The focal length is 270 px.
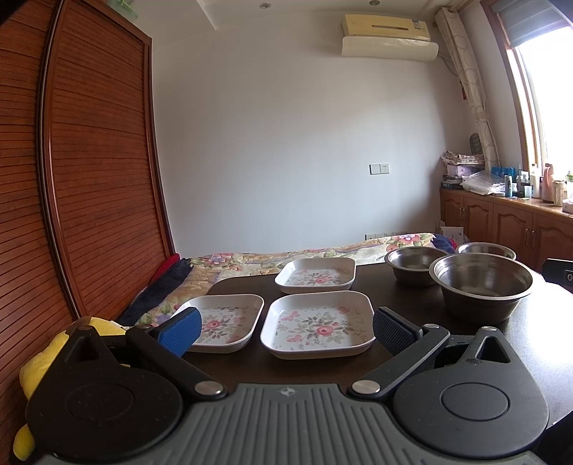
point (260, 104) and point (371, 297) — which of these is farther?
point (260, 104)

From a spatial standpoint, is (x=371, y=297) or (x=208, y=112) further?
(x=208, y=112)

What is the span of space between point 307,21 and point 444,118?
4.898ft

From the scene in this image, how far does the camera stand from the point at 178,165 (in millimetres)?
2107

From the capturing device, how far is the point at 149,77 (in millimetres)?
1044

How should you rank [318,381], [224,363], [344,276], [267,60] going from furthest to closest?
[267,60]
[344,276]
[224,363]
[318,381]

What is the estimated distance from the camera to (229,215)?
222.0 cm

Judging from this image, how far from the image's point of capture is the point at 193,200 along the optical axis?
2.192m

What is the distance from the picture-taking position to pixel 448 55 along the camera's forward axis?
165.1 centimetres

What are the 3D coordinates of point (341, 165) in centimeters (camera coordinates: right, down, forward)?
(41.7, -68.4, 207.0)

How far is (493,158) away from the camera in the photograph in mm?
1553

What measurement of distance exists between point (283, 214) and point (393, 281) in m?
1.793

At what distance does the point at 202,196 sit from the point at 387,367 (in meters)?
2.302

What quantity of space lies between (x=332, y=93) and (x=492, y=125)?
1369 mm

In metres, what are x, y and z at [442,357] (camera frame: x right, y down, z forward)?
(0.058, 0.041, 0.084)

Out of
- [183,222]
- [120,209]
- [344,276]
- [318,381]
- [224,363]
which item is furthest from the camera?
[183,222]

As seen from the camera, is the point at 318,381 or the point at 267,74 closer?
the point at 318,381

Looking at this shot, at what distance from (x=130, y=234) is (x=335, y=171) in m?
1.620

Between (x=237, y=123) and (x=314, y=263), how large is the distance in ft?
6.056

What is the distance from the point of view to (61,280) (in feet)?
1.914

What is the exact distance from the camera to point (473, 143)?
184.5cm

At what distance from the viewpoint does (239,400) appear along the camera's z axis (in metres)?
0.055

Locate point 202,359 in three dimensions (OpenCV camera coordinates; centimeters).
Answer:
(-11.2, 14.0, 30.7)
